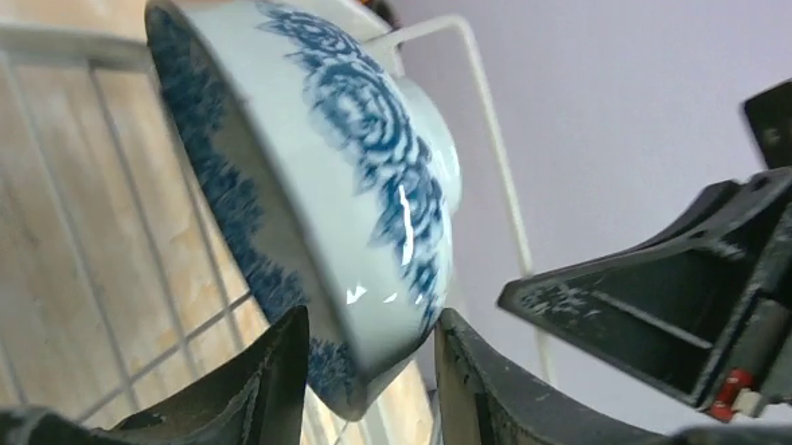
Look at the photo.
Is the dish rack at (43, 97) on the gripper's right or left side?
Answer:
Left.
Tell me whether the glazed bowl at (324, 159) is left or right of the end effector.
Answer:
Left.
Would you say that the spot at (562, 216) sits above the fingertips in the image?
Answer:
Yes.
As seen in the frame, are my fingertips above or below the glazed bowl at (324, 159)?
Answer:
Below.
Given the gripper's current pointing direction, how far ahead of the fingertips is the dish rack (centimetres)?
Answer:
Around 7.8 centimetres.
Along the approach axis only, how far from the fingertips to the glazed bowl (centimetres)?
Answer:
Around 0.7 centimetres.
